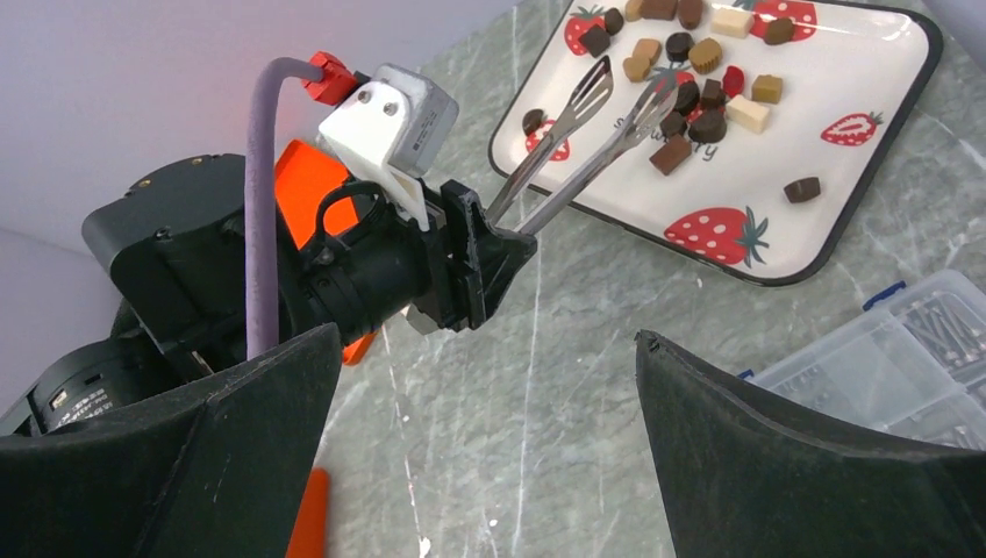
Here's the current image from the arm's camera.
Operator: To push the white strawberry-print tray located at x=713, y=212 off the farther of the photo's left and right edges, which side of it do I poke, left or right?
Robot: right
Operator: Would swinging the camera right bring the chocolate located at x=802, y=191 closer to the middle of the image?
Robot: yes
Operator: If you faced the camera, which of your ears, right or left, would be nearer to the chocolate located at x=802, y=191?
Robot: left
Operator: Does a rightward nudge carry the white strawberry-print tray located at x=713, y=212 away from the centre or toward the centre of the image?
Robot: away from the centre
